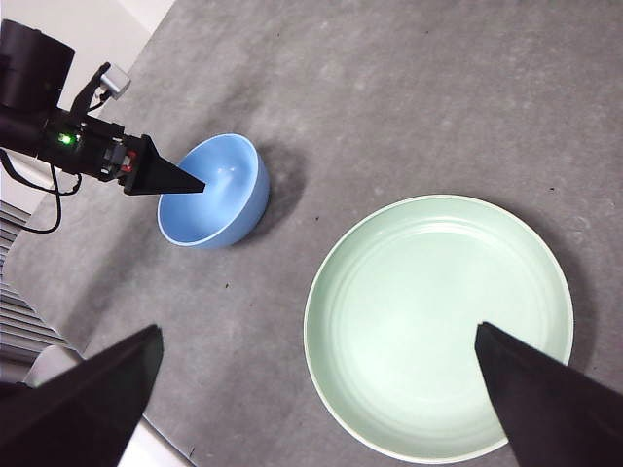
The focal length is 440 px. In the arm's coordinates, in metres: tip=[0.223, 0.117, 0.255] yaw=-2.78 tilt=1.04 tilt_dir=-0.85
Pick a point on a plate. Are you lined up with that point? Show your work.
Plate: at (439, 321)
Going straight down, the gripper lands at: (489, 438)
Offset right in the image ≈ -0.024 m
Offset up in the image ≈ 0.085 m
Image right, in the arm's axes = (cos(yaw), sin(yaw)) = (cos(-2.78), sin(-2.78)) = (-0.935, -0.354)
Image up, in the arm's axes = (-sin(yaw), cos(yaw)) = (0.354, -0.935)
Move = offset right × image right + offset up × image up = -0.024 × (-0.935, -0.354) + 0.085 × (0.354, -0.935) = (0.053, -0.071) m
Goal = tip + move = (0.223, 0.117) + (0.053, -0.071) = (0.276, 0.046) m
Length of the move = √(0.053² + (-0.071)²) = 0.089 m
Lined up (within 0.02 m)? 0.089 ≥ 0.02, so no
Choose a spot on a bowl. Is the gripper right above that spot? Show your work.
Bowl: at (229, 190)
Going straight down, the gripper lands at: (489, 438)
Offset right in the image ≈ -0.241 m
Offset up in the image ≈ 0.279 m
Image right, in the arm's axes = (cos(yaw), sin(yaw)) = (cos(-2.78), sin(-2.78)) = (-0.935, -0.354)
Image up, in the arm's axes = (-sin(yaw), cos(yaw)) = (0.354, -0.935)
Move = offset right × image right + offset up × image up = -0.241 × (-0.935, -0.354) + 0.279 × (0.354, -0.935) = (0.324, -0.176) m
Goal = tip + move = (0.223, 0.117) + (0.324, -0.176) = (0.547, -0.059) m
Length of the move = √(0.324² + (-0.176)²) = 0.369 m
Lined up (within 0.02 m)? 0.369 ≥ 0.02, so no
